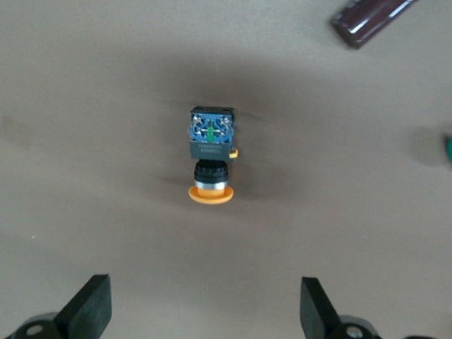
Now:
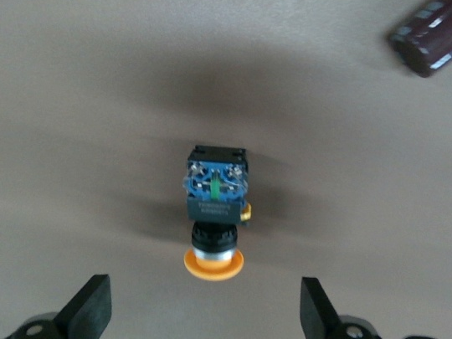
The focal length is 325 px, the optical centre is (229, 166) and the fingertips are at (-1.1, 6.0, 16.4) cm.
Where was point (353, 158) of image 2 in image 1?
[312, 113]
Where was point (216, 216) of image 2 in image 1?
[211, 154]
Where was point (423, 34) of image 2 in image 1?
[349, 19]
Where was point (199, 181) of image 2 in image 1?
[199, 129]
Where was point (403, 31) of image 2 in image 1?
[337, 17]
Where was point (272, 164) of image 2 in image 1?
[253, 119]
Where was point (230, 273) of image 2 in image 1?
[222, 199]
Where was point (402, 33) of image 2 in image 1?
[337, 19]
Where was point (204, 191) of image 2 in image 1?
[202, 136]
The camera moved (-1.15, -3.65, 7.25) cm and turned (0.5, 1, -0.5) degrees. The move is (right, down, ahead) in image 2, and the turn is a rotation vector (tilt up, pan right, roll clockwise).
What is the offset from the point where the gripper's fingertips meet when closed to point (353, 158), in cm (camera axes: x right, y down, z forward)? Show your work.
Match in image 1: (312, 113)
Lens distortion: small
Without the rotation = (312, 113) rotated by (-0.5, -1, 0.5) degrees = (306, 117)
Shift in x = 306 - 353 = -47 px
Pixels from centre = 306 - 229 = 77 px
Depth = (focal length * move right - pixels from centre * move ahead) / shift = (325 * (-1.15) - 77 * 7.25) / (-47) = (-373.75 - 558.25) / (-47) = -932 / (-47) = 19.8 cm
Right of the camera = (x - centre x) * depth / focal length = (353 - 229) * 19.8 / 325 = 7.6 cm
Down from the camera = (y - centre y) * depth / focal length = (158 - 166) * 19.8 / 325 = -0.5 cm
Offset = (right, down, depth) - fingertips = (7.6, -0.5, 19.8) - (-1.1, 6.0, 16.4) = (8.7, -6.5, 3.4) cm
Between the fingers? no
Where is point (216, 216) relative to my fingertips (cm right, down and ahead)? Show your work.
Match in image 1: (211, 154)
Lens distortion: small
Without the rotation = (211, 154) rotated by (-0.5, -1, 0.5) degrees = (205, 157)
Shift in y = 157 - 216 = -59 px
Pixels from centre = 157 - 166 = -9 px
Depth = (focal length * move down - pixels from centre * move ahead) / shift = (325 * (-3.65) - (-9) * 7.25) / (-59) = (-1186.25 - (-65.25)) / (-59) = -1121 / (-59) = 19.0 cm
Right of the camera = (x - centre x) * depth / focal length = (216 - 229) * 19.0 / 325 = -0.8 cm
Down from the camera = (y - centre y) * depth / focal length = (216 - 166) * 19.0 / 325 = 2.9 cm
Offset = (right, down, depth) - fingertips = (-0.8, 2.9, 19.0) - (-1.1, 6.0, 16.4) = (0.3, -3.1, 2.6) cm
Between the fingers? no
